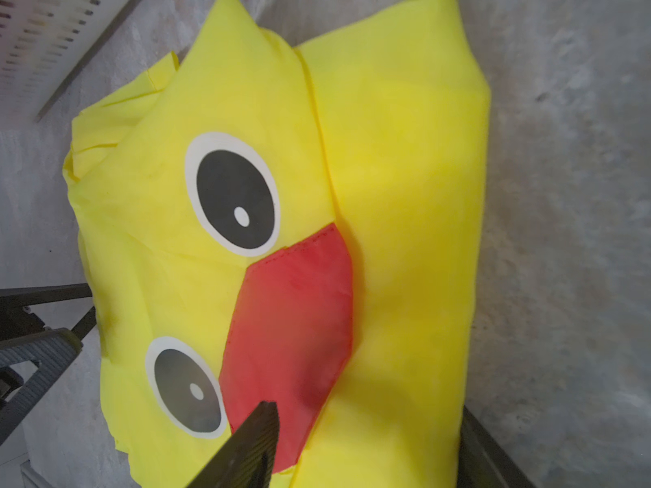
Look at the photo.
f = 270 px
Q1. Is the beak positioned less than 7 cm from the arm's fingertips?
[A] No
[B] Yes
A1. [B]

